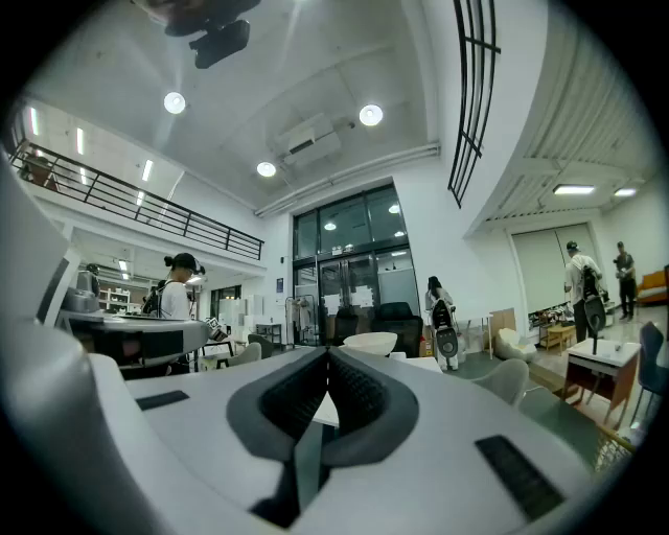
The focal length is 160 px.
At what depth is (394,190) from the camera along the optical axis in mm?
4086

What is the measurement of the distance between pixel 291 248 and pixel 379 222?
2.882 metres

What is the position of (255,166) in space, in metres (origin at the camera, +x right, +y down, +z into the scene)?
(-2.395, -3.310, 4.185)

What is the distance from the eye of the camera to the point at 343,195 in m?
4.638

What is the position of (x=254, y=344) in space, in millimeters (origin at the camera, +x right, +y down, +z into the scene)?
(-803, 768, 1473)

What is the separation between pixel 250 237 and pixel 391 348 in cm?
541.3

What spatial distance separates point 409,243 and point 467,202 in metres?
1.532

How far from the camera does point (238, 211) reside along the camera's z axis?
15.391 feet

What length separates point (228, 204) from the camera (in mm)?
4335

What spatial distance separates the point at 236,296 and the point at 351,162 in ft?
20.855

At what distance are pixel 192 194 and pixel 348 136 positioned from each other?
15.150ft

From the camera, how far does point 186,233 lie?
3.144 meters

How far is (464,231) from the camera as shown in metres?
2.638

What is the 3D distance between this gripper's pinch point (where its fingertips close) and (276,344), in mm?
4901

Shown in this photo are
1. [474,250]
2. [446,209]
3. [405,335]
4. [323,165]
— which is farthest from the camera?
[323,165]

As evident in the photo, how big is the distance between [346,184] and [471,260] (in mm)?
3849

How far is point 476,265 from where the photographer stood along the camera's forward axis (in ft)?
8.538

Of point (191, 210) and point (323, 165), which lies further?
point (323, 165)

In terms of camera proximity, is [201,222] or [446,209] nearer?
[446,209]

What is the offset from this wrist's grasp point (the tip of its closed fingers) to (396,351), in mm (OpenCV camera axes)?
(622, 706, 1222)

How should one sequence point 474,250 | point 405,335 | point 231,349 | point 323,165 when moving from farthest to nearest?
point 323,165 > point 474,250 > point 231,349 > point 405,335

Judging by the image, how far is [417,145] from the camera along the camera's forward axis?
3323 millimetres

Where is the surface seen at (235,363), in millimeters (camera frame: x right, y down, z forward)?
(-993, 959, 1358)

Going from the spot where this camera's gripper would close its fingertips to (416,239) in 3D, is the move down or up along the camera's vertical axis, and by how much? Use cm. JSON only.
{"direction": "up", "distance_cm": 76.5}

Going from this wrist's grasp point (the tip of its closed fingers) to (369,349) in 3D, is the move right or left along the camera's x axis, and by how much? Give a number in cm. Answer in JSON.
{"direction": "right", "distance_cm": 19.1}

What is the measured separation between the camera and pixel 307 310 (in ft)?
13.773
